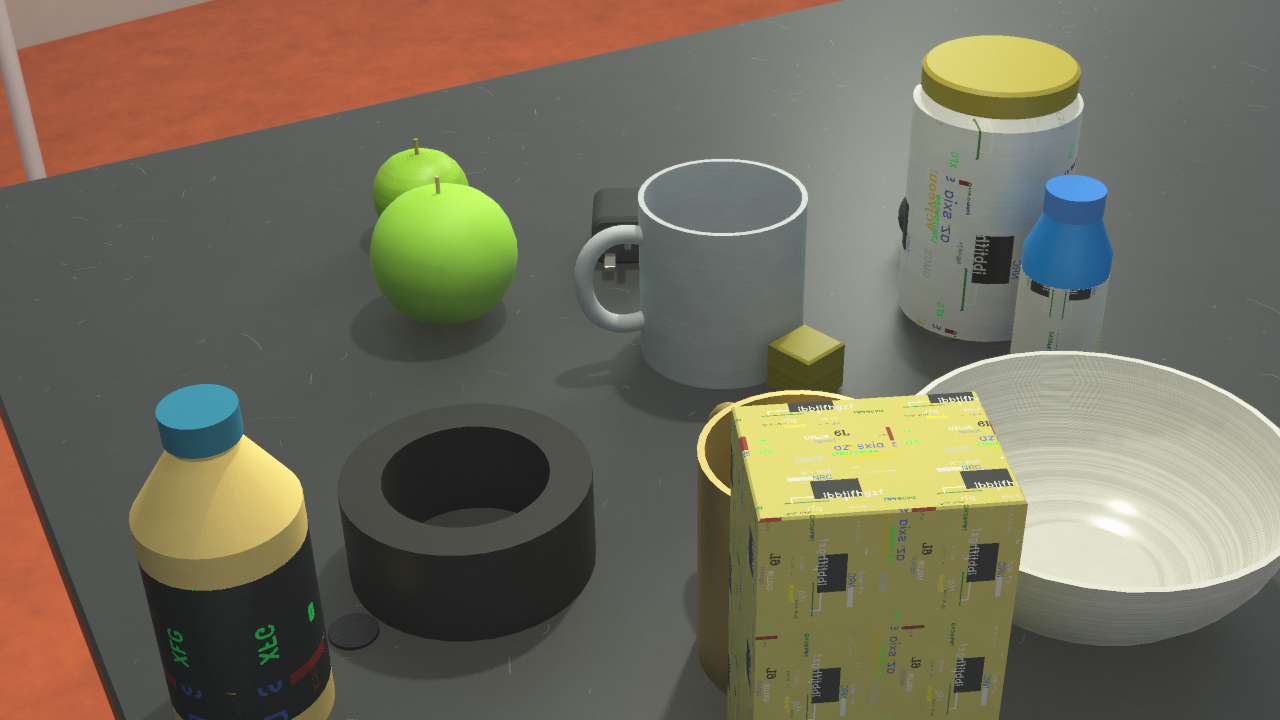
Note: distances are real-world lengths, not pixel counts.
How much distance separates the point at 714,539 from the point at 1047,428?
21.9cm

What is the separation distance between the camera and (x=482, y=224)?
900mm

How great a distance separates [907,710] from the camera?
0.58 m

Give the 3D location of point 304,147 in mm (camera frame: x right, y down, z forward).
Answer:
(-235, -149, 1143)

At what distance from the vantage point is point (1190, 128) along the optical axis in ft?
3.75

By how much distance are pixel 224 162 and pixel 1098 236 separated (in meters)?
0.60

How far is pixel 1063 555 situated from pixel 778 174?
264mm

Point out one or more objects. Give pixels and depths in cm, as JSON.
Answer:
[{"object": "bowl", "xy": [1130, 493], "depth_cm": 77.1}, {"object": "block", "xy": [805, 362], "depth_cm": 84.5}]

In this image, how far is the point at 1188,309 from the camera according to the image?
0.94 metres

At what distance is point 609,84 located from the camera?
1.23 meters

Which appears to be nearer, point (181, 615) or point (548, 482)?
point (181, 615)

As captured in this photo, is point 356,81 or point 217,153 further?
point 356,81

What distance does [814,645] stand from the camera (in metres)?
0.56

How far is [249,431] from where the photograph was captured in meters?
0.85

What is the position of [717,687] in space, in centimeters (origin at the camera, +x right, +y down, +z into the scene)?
(3.2, 13.7, 68.5)

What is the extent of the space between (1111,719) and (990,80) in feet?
1.11

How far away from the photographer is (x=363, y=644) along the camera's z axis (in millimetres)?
709

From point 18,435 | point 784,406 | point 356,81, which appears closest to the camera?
point 784,406
